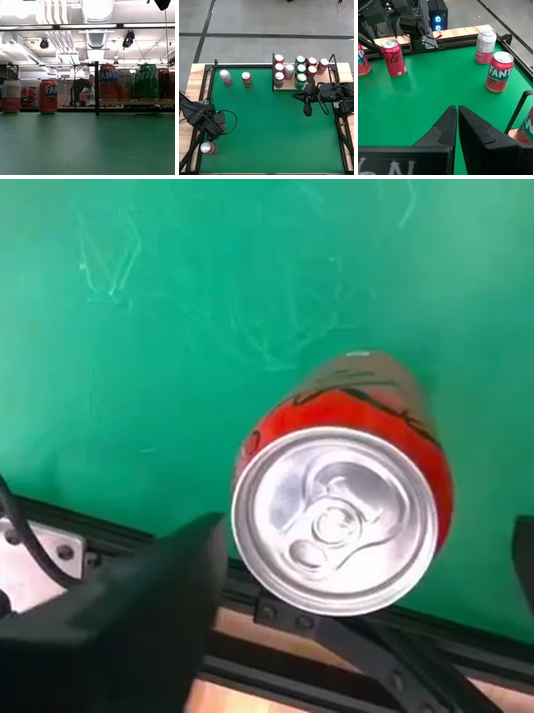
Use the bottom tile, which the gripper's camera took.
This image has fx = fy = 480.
how much do i slide the jaws over and up or down so they're lined up on the red can seen at (x=341, y=481)
[millimetres] left 7 and up 11
Tell me how much farther the gripper must advance to line up with the red can seen at (x=341, y=481). [millimetres] Number only. 5
